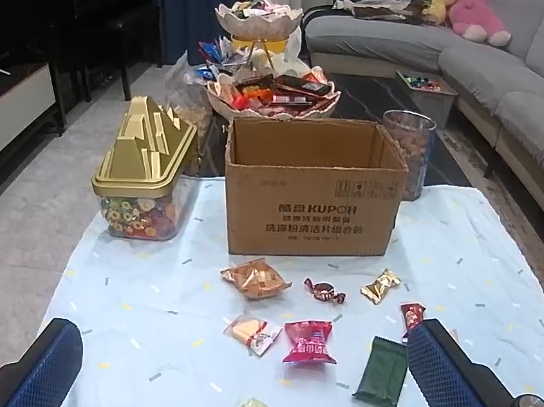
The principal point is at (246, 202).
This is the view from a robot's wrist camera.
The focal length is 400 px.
Please provide the camera-relative position of the small gold packet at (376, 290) as an (x, y, z) triple in cm, using the convention x right, y down, z forward.
=> (17.5, 10.8, 49.9)
